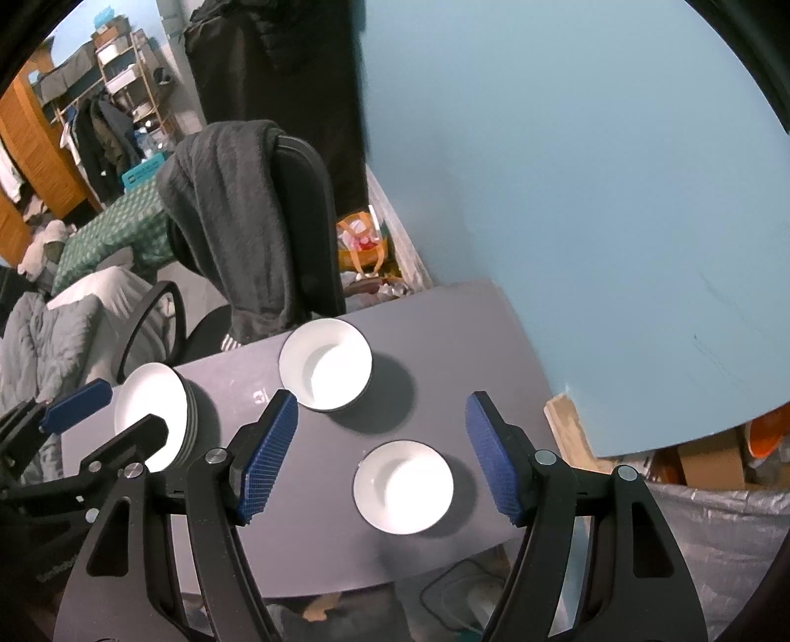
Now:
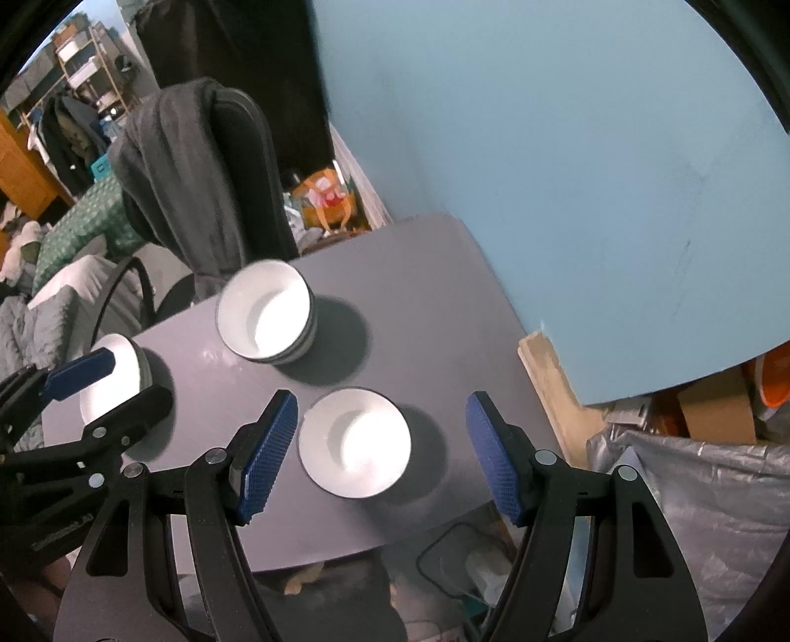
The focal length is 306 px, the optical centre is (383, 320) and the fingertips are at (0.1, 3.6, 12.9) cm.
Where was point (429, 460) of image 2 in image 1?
[463, 502]
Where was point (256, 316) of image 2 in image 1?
[313, 365]
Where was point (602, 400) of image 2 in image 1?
[614, 454]
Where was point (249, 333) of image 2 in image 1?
[305, 382]
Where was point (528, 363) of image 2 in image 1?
[553, 422]
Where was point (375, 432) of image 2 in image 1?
[419, 477]
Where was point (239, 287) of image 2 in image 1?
[300, 338]
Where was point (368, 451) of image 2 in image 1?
[411, 493]
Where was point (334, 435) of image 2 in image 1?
[380, 480]
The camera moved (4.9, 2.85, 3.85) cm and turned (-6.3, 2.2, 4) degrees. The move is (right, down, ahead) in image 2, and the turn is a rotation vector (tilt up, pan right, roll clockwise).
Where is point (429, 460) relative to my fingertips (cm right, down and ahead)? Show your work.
Same point in image 1: (463, 502)
Lens distortion: too large to triangulate
Depth ≈ 30.5 cm
Right of the camera ≈ 5.1 cm
Down from the camera ≈ 15.2 cm
From the fingertips = (right, down, depth) - fingertips = (5.1, 15.2, 30.5) - (0.1, 3.6, 12.9) = (5.0, 11.6, 17.6) cm
Between the fingers? no
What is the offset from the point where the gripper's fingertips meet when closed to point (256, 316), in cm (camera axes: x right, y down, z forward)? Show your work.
Same point in image 1: (313, 365)
Lens distortion: too large to triangulate
Depth ≈ 34.4 cm
Right of the camera ≈ -15.1 cm
Down from the camera ≈ -0.5 cm
From the fingertips = (right, down, depth) - fingertips = (-15.1, -0.5, 34.4) - (0.1, 3.6, 12.9) = (-15.2, -4.1, 21.5) cm
Between the fingers? no
